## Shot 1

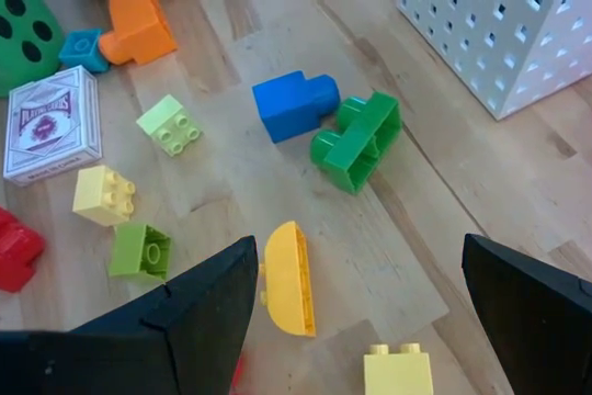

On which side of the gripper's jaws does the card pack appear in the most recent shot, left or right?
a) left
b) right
a)
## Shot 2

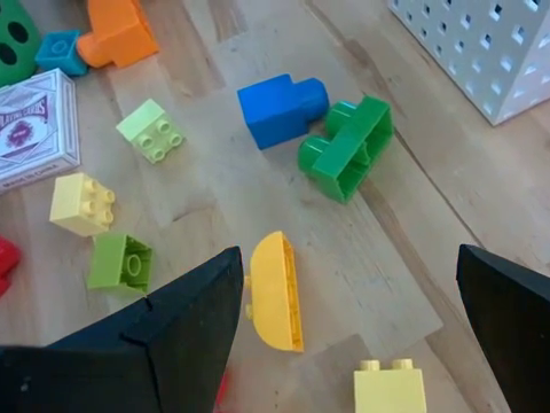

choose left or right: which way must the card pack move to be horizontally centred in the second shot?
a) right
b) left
a)
